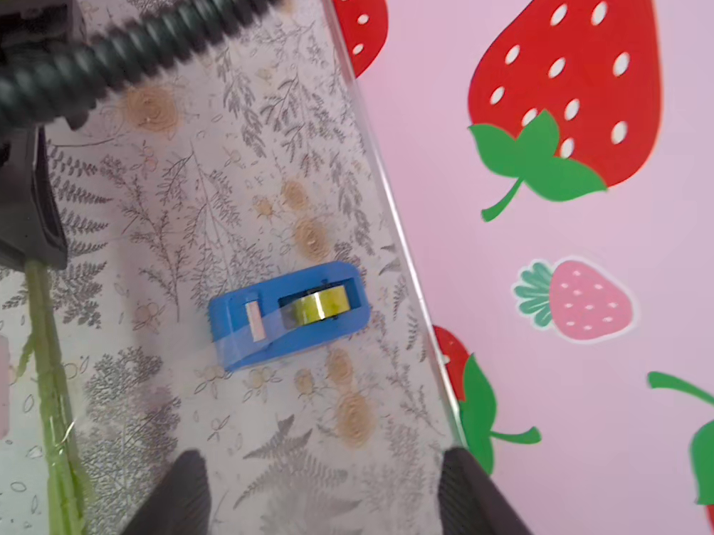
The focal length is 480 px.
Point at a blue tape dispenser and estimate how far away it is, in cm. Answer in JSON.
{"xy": [282, 316], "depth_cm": 35.1}
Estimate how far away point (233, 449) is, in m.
0.331
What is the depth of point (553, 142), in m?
0.426
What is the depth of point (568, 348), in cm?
42.3
